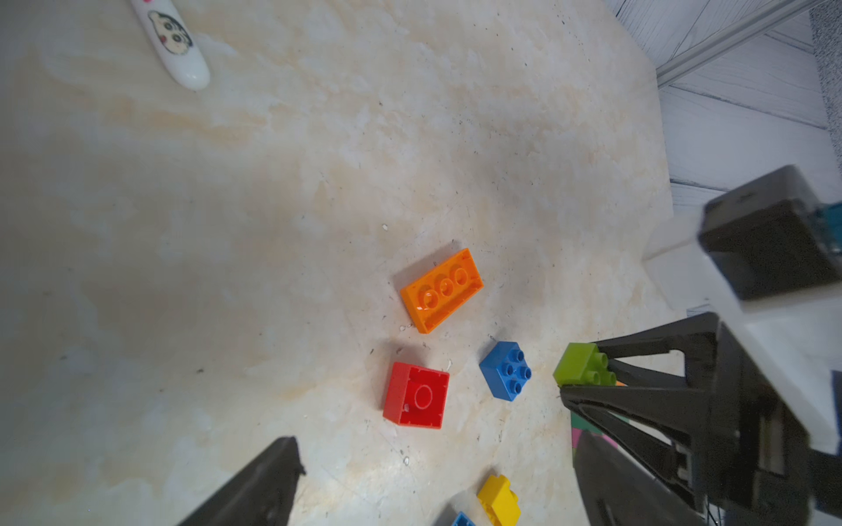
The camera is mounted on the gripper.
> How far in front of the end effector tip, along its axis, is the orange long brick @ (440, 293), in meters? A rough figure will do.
0.11
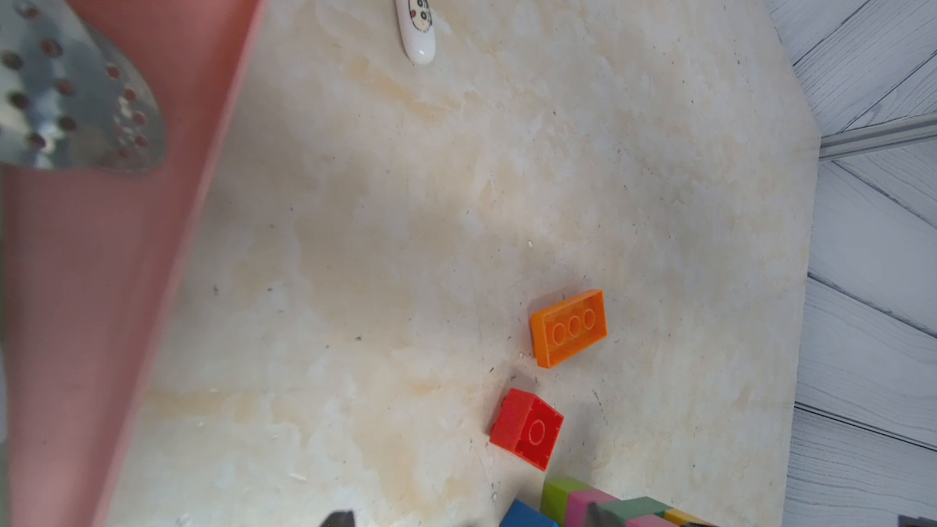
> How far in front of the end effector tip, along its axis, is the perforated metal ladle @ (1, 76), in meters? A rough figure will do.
0.02
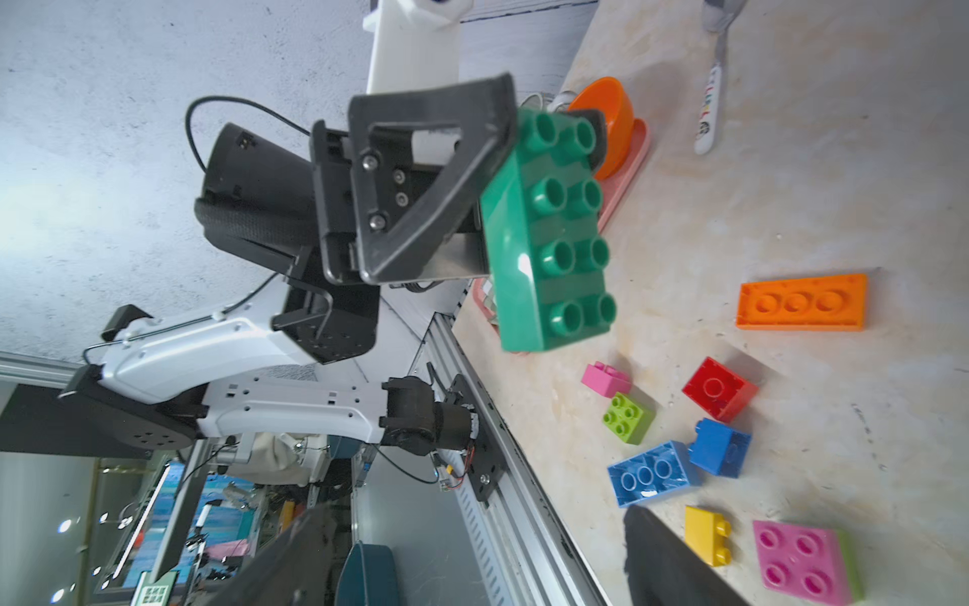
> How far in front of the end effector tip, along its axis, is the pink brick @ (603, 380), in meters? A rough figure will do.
0.20
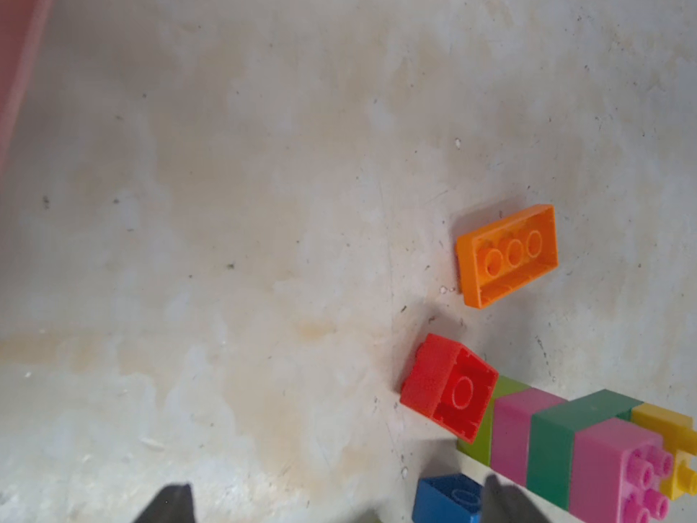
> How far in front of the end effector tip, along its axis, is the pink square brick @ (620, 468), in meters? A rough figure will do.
0.06
